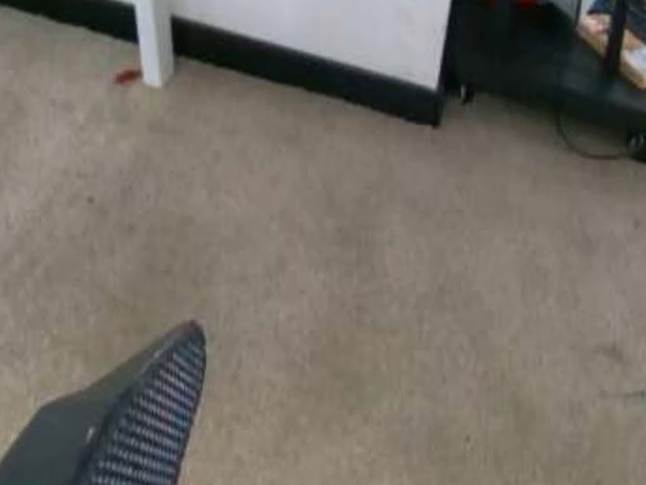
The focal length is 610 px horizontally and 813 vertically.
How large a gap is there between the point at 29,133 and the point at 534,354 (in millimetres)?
689

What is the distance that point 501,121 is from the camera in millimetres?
1009

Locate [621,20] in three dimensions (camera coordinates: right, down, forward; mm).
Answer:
(491, -273, 946)

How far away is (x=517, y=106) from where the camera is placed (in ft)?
3.435

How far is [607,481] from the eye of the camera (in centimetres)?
58.3

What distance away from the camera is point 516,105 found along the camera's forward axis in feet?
3.453

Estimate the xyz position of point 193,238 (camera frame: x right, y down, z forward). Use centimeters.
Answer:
(-15.3, -0.2, 76.1)

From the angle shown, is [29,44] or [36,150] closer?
[36,150]

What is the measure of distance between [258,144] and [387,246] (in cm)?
23.5

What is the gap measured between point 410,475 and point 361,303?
187mm

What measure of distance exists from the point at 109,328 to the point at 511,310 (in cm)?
46.0

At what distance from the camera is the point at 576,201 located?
2.914ft

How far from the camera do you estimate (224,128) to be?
91.3 cm

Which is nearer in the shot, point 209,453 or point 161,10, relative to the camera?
point 209,453

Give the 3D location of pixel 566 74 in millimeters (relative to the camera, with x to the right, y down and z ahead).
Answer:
(413, -212, 985)

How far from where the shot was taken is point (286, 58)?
0.982m

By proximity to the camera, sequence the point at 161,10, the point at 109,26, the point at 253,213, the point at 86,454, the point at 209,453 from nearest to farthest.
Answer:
the point at 86,454
the point at 209,453
the point at 253,213
the point at 161,10
the point at 109,26

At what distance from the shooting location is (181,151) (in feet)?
2.848

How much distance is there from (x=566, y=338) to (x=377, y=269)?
0.241 metres

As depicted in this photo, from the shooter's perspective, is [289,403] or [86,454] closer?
[86,454]

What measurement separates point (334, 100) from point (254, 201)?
0.244 metres

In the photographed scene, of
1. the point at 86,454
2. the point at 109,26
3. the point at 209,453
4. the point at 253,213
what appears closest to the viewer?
the point at 86,454

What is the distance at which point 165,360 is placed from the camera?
4.28 inches
